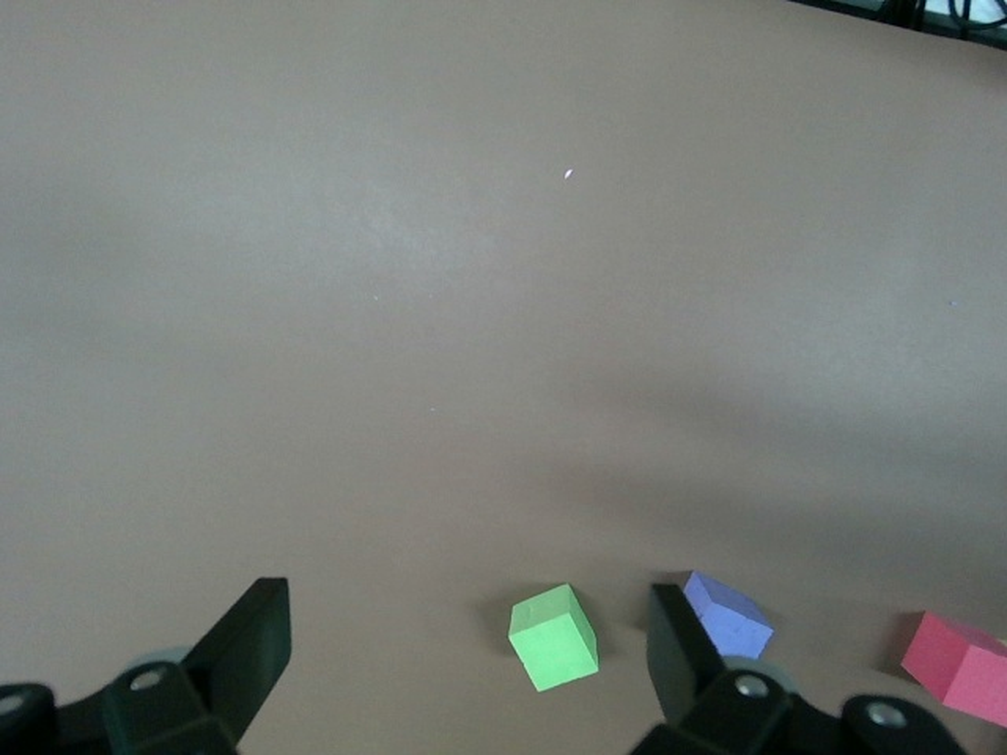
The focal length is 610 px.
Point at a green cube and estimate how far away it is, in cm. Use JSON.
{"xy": [551, 633], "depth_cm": 53.3}
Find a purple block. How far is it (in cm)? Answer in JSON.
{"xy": [732, 620], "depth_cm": 52.3}
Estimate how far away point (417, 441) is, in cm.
58.0
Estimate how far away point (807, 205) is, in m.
0.536
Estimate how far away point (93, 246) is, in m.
0.573
